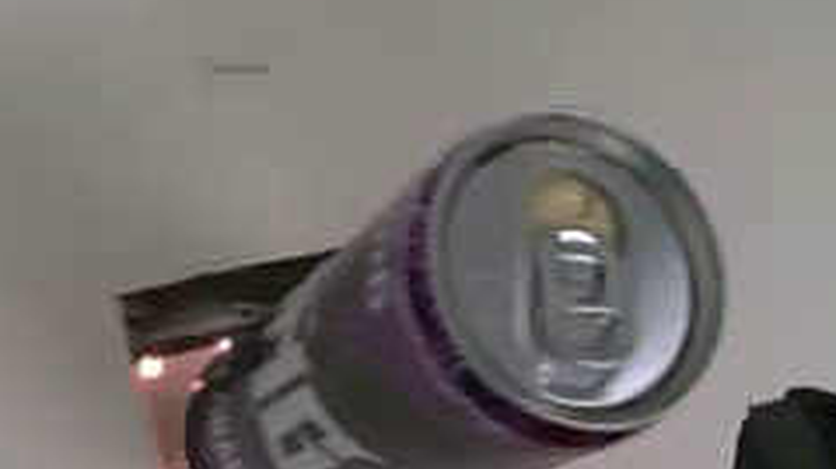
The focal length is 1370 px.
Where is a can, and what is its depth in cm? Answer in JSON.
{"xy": [522, 309], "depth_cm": 21.9}
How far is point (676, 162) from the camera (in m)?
0.425
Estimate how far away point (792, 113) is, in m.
0.445
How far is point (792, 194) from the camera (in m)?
0.436
